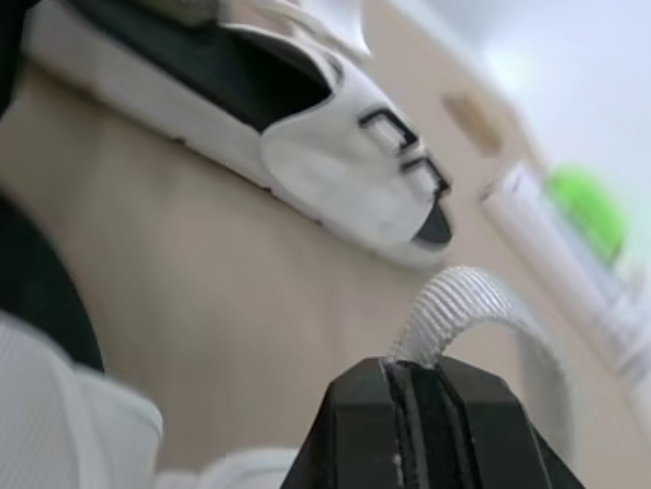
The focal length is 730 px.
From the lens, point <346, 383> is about 3.2 inches away.
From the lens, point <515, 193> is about 22.6 inches away.
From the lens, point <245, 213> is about 12.9 inches away.
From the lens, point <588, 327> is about 22.8 inches away.
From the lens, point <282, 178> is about 13.2 inches away.
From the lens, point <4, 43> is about 6.8 inches away.
